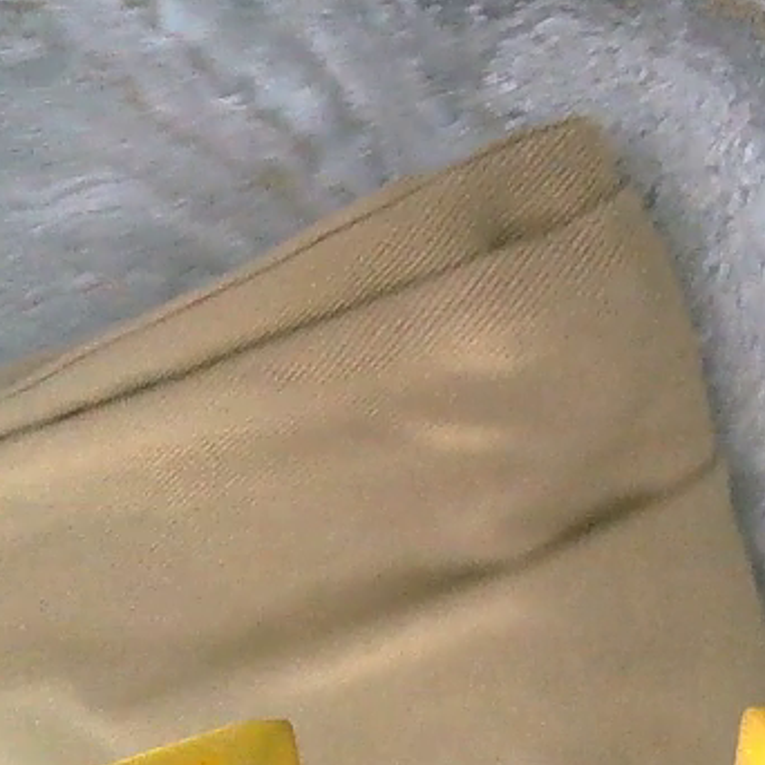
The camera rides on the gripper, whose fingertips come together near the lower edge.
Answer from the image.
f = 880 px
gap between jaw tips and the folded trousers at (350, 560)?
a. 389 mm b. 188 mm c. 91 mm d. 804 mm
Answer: c
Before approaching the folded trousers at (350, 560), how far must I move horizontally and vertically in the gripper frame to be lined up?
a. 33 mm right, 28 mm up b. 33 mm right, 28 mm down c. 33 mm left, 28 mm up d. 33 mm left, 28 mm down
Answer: d
